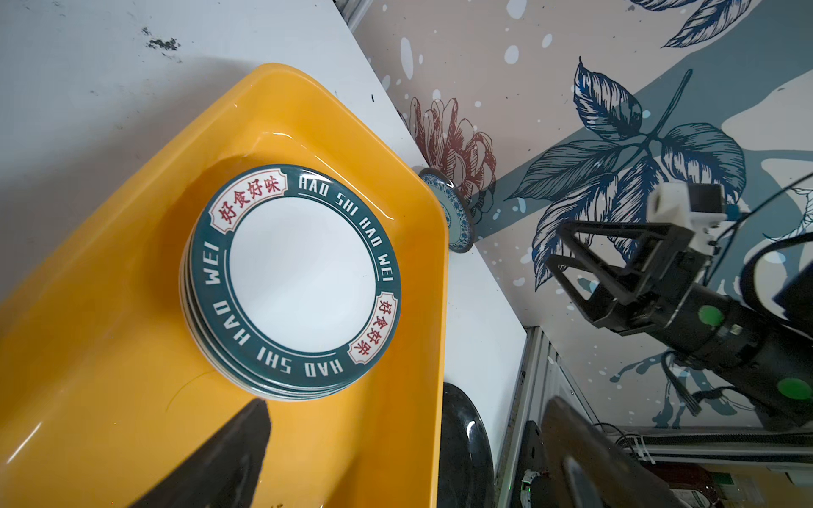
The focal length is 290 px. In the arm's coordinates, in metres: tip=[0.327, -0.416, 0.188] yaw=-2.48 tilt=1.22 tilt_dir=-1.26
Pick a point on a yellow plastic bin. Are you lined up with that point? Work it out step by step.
Yellow plastic bin: at (114, 396)
Going straight down, the gripper lands at: (236, 437)
Gap right in the image ≈ -0.073 m
Gap up in the image ≈ 0.016 m
Image right, in the arm's axes = (cos(yaw), sin(yaw)) = (cos(-2.48), sin(-2.48)) = (-0.789, -0.614)
Image up, in the arm's axes = (-sin(yaw), cos(yaw)) = (0.614, -0.789)
Move = gap right × image right + gap up × image up = -0.073 × (-0.789, -0.614) + 0.016 × (0.614, -0.789) = (0.067, 0.032) m
Goal = tip + move = (0.327, -0.416) + (0.067, 0.032) = (0.394, -0.384) m
Length of the move = √(0.067² + 0.032²) = 0.074 m
Lined up (within 0.02 m)? 0.074 ≥ 0.02, so no
